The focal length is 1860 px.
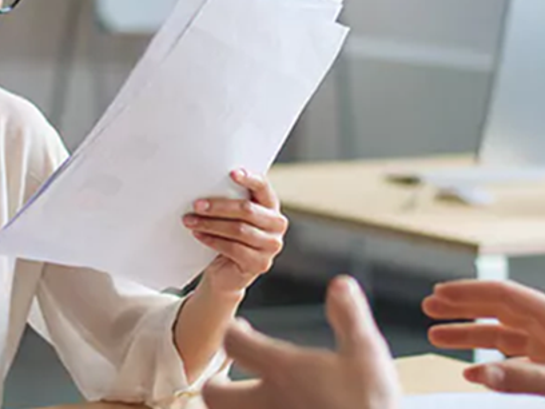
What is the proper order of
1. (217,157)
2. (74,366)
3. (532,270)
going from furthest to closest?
1. (532,270)
2. (74,366)
3. (217,157)

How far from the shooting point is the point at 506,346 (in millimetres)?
1351

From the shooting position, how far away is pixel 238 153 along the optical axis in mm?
1611

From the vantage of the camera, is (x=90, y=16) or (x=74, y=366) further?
(x=90, y=16)

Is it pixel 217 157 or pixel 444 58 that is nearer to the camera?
pixel 217 157

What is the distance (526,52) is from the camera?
10.5 feet

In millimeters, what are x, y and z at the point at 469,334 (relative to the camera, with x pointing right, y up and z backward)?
(146, -96, -1391)

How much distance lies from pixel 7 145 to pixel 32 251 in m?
0.36

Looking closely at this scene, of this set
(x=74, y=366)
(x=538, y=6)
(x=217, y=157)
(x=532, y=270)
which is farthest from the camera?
(x=532, y=270)

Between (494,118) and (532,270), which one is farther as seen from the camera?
(532,270)

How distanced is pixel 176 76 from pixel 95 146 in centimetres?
9

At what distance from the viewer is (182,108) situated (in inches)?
60.6

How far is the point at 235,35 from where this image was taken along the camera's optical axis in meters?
1.53

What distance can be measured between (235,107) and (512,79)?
171cm

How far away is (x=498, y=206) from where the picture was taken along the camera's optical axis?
10.3 ft

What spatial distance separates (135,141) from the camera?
1.54 metres

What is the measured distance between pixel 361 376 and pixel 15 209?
3.28ft

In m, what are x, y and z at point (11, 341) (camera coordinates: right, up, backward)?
(-0.27, -0.14, -1.94)

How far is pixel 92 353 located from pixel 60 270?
0.33ft

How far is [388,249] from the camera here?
6071 millimetres

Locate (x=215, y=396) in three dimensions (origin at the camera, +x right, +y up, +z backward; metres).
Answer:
(-0.03, -0.11, -1.06)

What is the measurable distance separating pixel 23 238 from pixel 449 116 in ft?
14.3

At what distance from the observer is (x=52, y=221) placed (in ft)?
5.17
